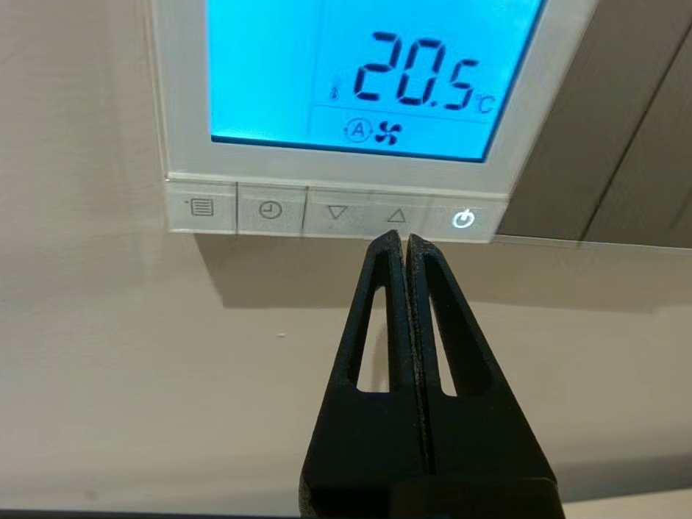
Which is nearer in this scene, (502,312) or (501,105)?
(501,105)

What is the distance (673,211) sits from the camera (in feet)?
0.462

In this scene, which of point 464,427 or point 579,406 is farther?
point 579,406

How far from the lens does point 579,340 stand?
20.4 centimetres

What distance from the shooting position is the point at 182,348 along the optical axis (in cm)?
17.2

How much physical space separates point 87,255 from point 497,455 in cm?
12.4

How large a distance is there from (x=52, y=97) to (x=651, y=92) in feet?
0.471

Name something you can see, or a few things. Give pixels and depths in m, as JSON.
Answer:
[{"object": "buttons", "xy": [335, 213], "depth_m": 0.123}, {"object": "glowing blue screen", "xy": [365, 74], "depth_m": 0.103}, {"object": "lit power key", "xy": [463, 218], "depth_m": 0.130}]

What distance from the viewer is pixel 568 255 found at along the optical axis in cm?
16.9

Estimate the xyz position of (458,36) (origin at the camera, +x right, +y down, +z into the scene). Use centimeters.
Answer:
(2.4, -4.7, 10.1)

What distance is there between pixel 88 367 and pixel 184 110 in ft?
0.372

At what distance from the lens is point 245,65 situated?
9.9cm

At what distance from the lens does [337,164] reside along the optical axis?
0.380 ft

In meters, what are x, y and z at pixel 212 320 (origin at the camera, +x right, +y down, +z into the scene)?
(-0.045, 0.021, 0.165)

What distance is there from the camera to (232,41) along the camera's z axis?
95 mm

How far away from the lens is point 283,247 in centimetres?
14.8

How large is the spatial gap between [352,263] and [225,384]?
0.250 feet
